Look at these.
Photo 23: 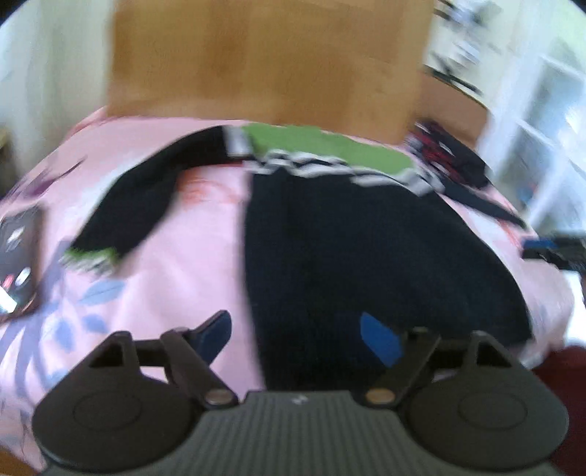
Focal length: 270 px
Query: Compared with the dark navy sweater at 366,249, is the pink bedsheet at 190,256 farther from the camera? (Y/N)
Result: N.
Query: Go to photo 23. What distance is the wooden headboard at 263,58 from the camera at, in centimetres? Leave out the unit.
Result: 47.3
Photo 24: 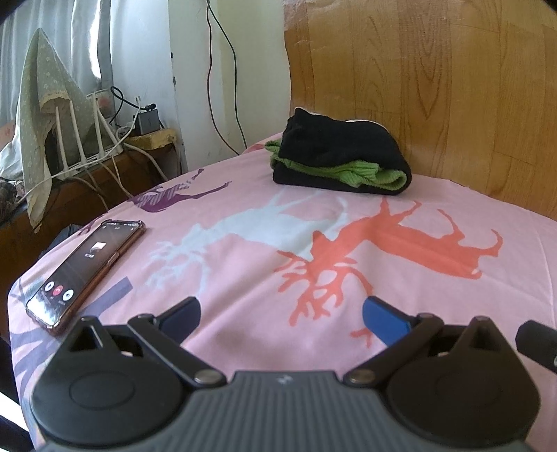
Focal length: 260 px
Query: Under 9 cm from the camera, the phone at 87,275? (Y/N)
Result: N.
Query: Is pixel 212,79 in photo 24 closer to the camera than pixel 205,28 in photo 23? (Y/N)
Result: N.
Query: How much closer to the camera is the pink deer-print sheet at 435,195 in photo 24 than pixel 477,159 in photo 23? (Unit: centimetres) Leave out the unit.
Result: 26.3
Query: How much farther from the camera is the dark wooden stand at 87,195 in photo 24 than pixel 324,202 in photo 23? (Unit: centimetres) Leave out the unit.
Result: 12.6
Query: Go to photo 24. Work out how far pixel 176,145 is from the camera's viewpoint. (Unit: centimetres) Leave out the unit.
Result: 58.8
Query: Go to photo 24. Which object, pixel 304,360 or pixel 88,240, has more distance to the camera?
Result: pixel 88,240
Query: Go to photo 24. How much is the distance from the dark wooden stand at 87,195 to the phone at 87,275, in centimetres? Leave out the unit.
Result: 38.1
